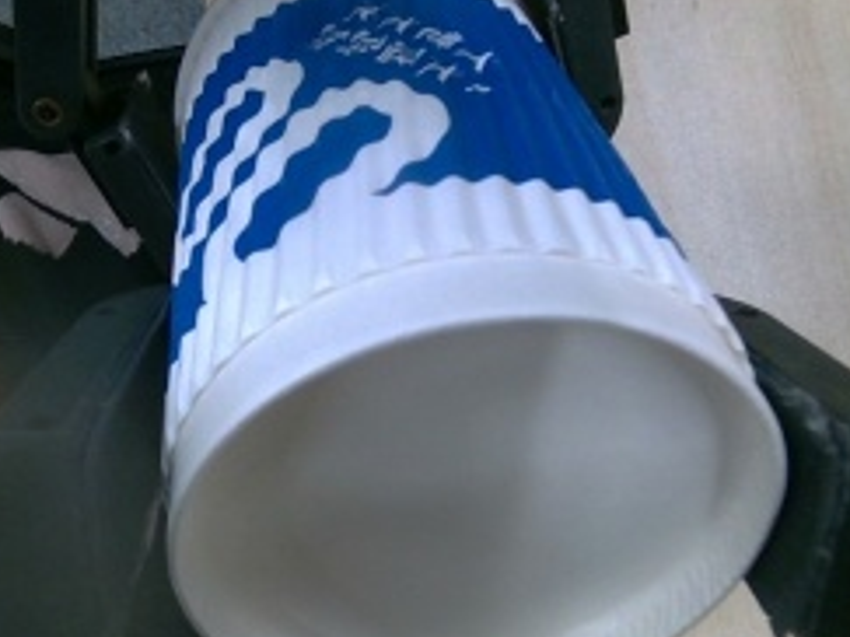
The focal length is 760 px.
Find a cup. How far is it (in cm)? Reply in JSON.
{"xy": [477, 467], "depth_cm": 6.9}
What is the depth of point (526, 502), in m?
0.072
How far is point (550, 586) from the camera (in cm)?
7.9
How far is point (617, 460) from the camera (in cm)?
7.0
